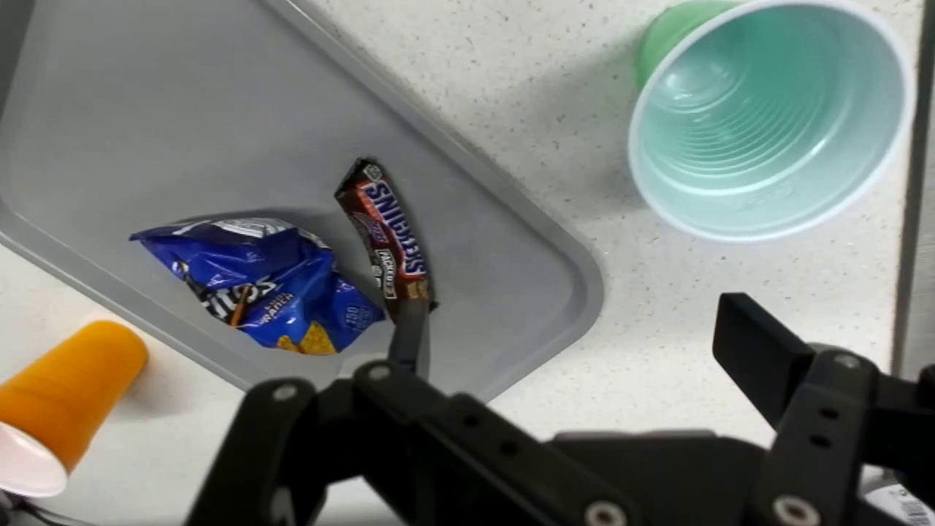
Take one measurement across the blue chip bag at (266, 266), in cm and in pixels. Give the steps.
Actual size: about 7.3 cm
Edge pixels: (219, 319), (301, 229)
Size in pixels = sqrt((301 - 219)^2 + (319 - 229)^2) = 122 px
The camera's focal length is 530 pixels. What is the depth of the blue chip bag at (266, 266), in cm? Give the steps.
Depth = focal length * actual size / size in pixels = 530 * 7.3 / 122 = 31.7 cm
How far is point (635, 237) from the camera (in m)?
0.352
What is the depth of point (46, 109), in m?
0.353
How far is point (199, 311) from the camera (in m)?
0.436
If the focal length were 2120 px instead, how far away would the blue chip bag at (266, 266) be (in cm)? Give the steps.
Depth = focal length * actual size / size in pixels = 2120 * 7.3 / 122 = 126.9 cm
